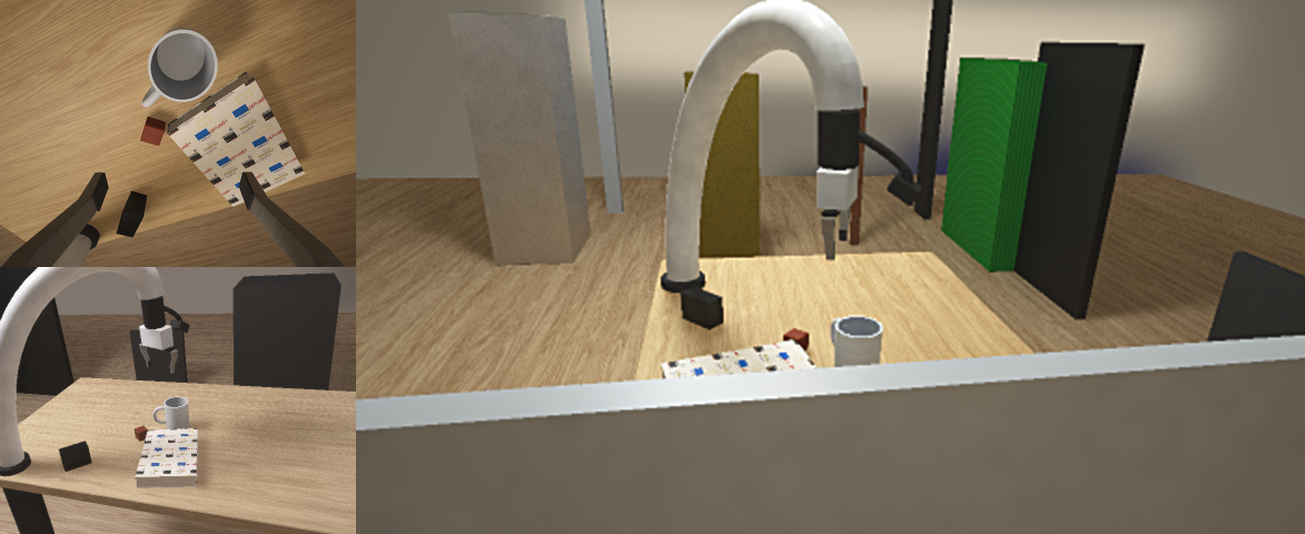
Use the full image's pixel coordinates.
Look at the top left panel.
Distance from camera to the book at (x=236, y=140): does it exceed 0.2 m? Answer yes or no.
yes
How far away does the mug at (x=181, y=66) sit from the point where this was shot?
about 0.271 m
distance from camera to the cube at (x=153, y=131)?
about 0.292 m
depth of the block at (x=132, y=214)
about 0.357 m
Farther one, pixel (x=330, y=106) or pixel (x=237, y=96)?
pixel (x=330, y=106)
How much distance separates the camera from pixel (x=305, y=44)?
about 0.261 m
What's the z-distance of pixel (x=94, y=53) from the camera?
about 0.264 m
From this vantage point, how far off is pixel (x=143, y=251)?
about 1.799 m
